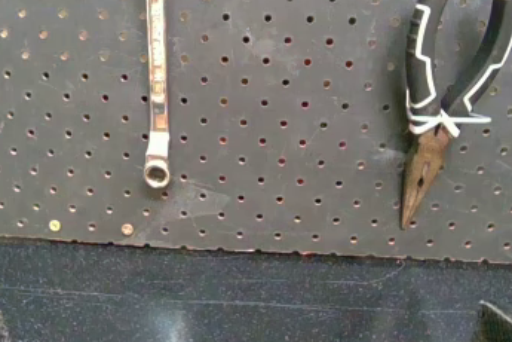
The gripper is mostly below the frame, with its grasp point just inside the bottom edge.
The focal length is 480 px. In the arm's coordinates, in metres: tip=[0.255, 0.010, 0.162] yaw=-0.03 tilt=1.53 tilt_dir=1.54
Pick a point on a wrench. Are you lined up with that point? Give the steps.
Wrench: pixel (155, 37)
Spot straight below the gripper: below the image
Error right in the image ≈ -0.061 m
Error up in the image ≈ 0.223 m
Image right, in the arm's axes = (cos(yaw), sin(yaw)) = (cos(-0.03), sin(-0.03)) = (1.000, -0.030)
Image up, in the arm's axes = (-sin(yaw), cos(yaw)) = (0.030, 1.000)
Move = error right × image right + error up × image up = -0.061 × (1.000, -0.030) + 0.223 × (0.030, 1.000) = (-0.054, 0.225) m
New position = tip + move = (0.255, 0.010) + (-0.054, 0.225) = (0.201, 0.235) m
Distance to move = √((-0.054)² + 0.225²) = 0.231 m
Lined up (within 0.02 m)? 0.231 ≥ 0.02, so no
